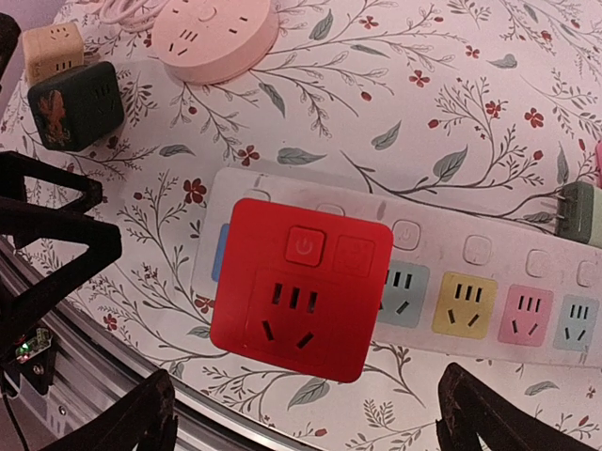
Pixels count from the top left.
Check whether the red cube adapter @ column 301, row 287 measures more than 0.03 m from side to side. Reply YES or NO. YES
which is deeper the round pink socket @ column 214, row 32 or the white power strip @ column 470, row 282 the round pink socket
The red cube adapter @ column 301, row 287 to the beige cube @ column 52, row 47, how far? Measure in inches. around 11.8 in
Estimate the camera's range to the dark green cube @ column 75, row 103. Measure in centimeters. around 17.7 cm
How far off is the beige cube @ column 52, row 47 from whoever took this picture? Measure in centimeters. around 19.5 cm
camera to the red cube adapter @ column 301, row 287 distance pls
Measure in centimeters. around 11.0 cm
